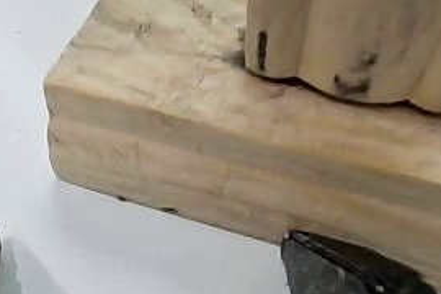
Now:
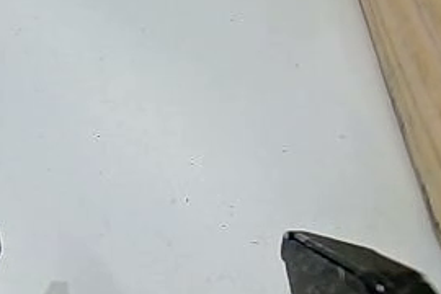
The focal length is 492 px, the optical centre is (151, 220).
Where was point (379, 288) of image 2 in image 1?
on the gripper
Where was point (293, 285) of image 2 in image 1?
on the gripper
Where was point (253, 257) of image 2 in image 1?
out of view
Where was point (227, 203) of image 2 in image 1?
out of view
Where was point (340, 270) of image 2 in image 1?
on the gripper
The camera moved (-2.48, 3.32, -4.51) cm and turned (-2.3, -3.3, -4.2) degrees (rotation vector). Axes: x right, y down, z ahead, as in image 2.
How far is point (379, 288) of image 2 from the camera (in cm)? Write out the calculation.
Same point in image 1: it moves with the camera, so can't triangulate
Depth by eye ≈ 6.7 cm
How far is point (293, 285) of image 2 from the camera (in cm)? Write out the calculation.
Same point in image 1: it moves with the camera, so can't triangulate
Depth by eye ≈ 9.2 cm
